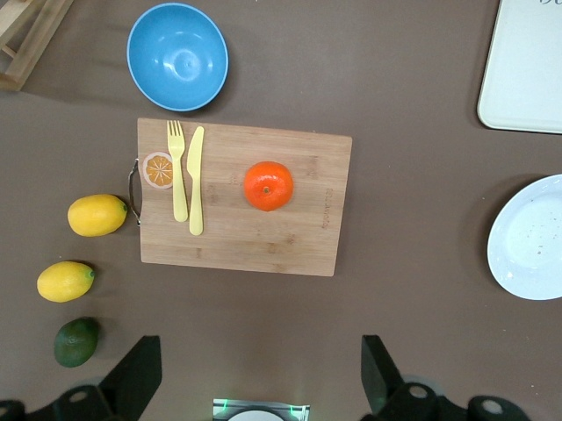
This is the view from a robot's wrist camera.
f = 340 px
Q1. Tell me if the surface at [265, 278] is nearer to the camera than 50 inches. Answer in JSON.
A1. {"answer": true}

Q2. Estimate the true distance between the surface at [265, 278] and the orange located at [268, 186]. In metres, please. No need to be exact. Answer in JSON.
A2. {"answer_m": 0.19}

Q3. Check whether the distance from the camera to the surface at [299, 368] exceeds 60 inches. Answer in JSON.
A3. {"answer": false}

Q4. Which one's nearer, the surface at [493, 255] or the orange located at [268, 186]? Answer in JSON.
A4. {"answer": "orange located at [268, 186]"}

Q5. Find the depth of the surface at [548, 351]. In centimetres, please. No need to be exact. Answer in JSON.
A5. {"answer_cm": 66}

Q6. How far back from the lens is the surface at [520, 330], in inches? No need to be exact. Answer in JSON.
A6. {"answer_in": 25}

